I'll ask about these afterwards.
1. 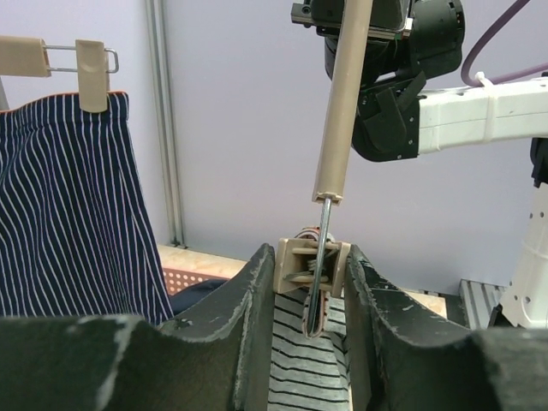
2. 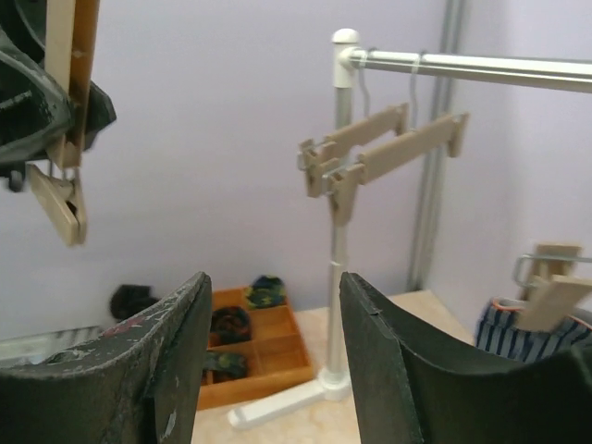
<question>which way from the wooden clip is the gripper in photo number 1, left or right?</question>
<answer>Right.</answer>
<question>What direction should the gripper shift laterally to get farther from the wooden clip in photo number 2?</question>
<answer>Left.</answer>
